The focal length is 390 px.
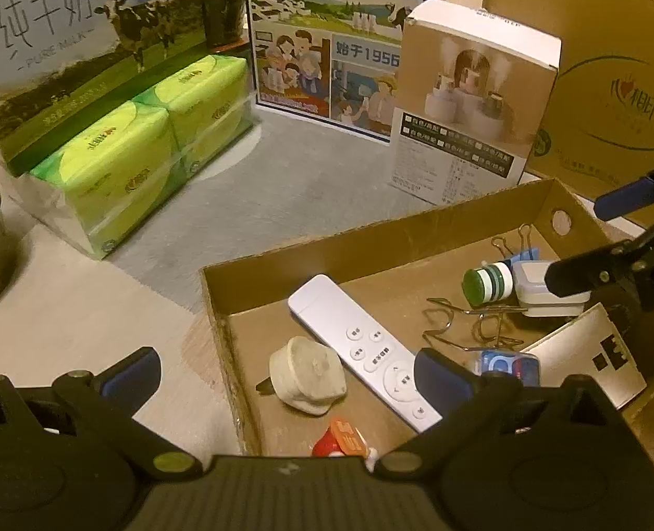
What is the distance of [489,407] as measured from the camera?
0.079m

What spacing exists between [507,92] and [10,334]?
0.478m

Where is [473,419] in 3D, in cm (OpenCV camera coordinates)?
(3.2, 3.3, 7.5)

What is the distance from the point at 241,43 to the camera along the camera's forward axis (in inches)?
17.71

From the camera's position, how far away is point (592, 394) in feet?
0.251

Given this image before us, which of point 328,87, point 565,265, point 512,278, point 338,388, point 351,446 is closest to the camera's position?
point 565,265

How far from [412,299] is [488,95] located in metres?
0.178

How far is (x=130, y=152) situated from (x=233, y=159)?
0.141 m

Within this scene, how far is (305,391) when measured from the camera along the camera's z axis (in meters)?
0.219

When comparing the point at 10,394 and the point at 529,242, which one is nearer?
the point at 10,394

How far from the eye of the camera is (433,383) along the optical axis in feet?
0.394

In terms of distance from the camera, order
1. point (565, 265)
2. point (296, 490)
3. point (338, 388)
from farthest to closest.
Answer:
point (338, 388)
point (565, 265)
point (296, 490)

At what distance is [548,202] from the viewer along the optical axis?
34.2cm

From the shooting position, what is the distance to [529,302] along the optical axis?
0.866ft

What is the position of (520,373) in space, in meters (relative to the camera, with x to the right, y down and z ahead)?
(0.135, 0.074, 0.237)

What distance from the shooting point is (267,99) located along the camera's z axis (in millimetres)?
486

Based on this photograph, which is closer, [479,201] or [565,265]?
[565,265]

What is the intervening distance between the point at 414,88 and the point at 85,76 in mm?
298

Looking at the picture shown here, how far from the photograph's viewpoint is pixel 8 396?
0.206 feet

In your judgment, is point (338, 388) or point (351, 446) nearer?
point (351, 446)

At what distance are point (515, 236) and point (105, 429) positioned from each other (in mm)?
382

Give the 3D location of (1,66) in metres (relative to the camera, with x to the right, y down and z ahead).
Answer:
(-0.252, -0.158, 0.193)

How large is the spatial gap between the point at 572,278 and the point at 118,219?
13.70 inches
